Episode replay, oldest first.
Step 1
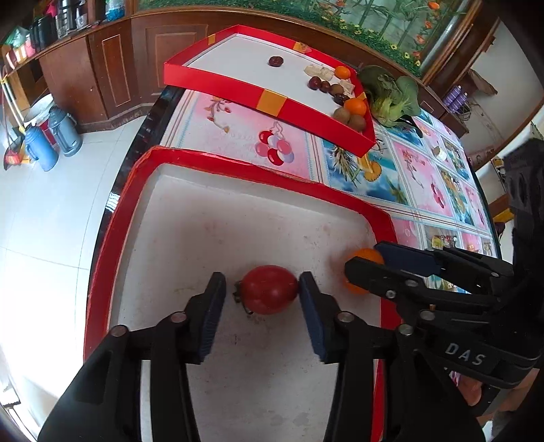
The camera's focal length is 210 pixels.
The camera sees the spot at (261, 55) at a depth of 27.3 centimetres.
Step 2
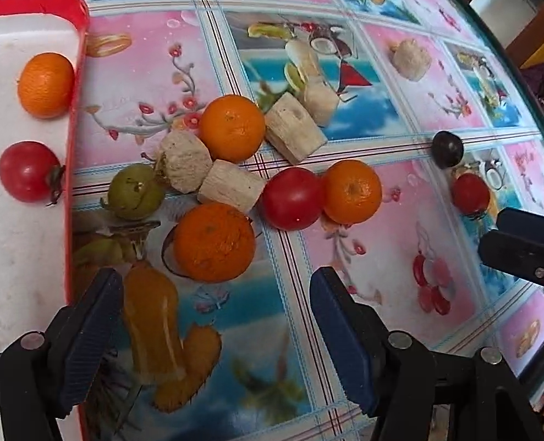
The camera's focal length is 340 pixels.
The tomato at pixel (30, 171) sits 11.8 centimetres from the camera.
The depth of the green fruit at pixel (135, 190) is 14.0 centimetres.
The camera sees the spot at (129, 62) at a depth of 18.6 centimetres.
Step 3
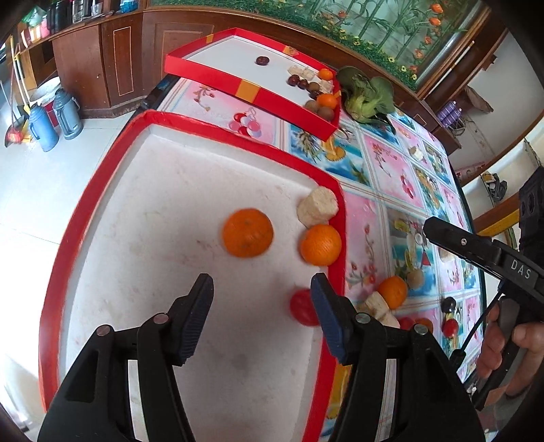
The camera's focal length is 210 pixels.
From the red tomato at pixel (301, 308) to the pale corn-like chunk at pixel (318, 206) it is 8.2 centimetres.
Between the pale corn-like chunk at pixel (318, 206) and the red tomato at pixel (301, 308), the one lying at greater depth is the pale corn-like chunk.
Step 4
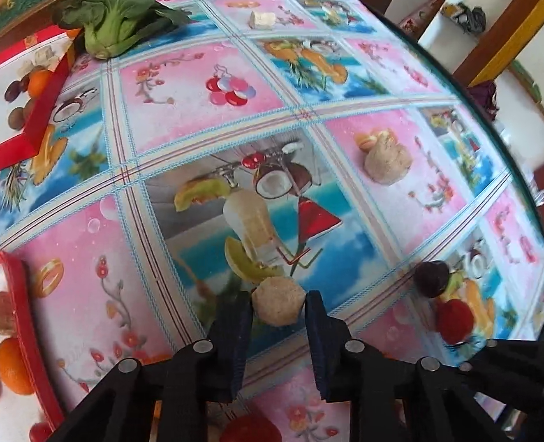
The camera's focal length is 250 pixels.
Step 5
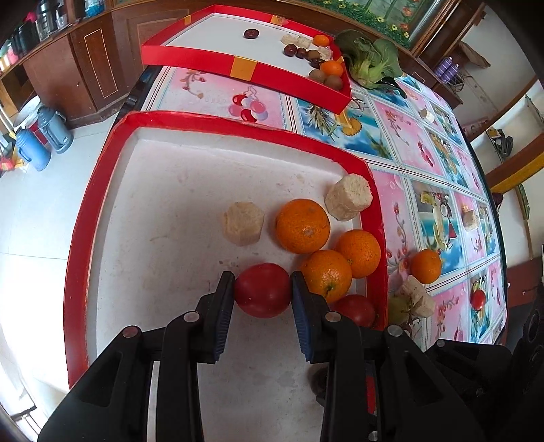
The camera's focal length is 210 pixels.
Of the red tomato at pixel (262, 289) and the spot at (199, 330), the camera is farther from the red tomato at pixel (262, 289).
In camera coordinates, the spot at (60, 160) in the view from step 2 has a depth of 14.7 centimetres.
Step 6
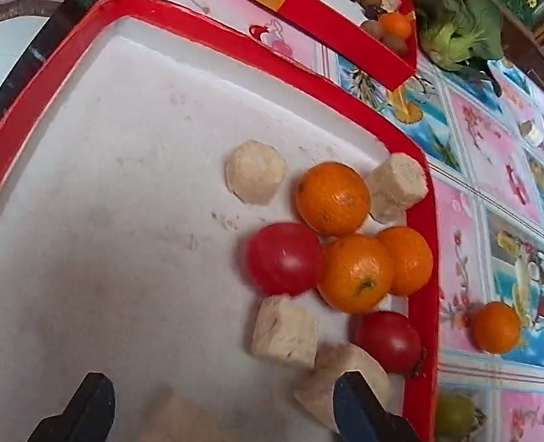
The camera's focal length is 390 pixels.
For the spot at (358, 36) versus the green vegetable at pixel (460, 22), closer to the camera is the spot at (358, 36).
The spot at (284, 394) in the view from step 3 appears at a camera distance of 12.6 centimetres.
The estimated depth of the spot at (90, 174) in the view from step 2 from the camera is 15.6 centimetres.
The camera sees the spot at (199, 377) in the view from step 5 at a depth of 10.3 centimetres.
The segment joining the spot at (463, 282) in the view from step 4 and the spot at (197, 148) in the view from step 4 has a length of 24.5 centimetres.
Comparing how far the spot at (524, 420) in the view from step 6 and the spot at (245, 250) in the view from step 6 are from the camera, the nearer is the spot at (245, 250) in the view from step 6.
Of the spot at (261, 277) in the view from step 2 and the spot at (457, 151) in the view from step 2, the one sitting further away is the spot at (457, 151) in the view from step 2.
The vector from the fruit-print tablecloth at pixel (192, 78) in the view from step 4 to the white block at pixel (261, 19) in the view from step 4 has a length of 13.6 centimetres.
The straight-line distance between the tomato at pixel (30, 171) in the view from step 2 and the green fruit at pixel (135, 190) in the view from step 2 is 5.0 centimetres.
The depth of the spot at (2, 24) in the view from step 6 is 104.1 centimetres.
